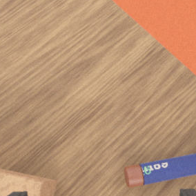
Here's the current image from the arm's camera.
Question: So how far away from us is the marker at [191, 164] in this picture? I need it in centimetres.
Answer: Around 15.4 centimetres.

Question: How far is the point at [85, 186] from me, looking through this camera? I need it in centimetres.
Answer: It's about 16.5 centimetres away.

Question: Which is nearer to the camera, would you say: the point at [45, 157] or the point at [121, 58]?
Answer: Pretty sure it's the point at [45, 157].

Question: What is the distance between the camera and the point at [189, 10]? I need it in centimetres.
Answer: Close to 112.1 centimetres.

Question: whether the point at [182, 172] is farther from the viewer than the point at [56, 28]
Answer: Nope.

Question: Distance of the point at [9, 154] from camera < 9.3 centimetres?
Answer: Nope.

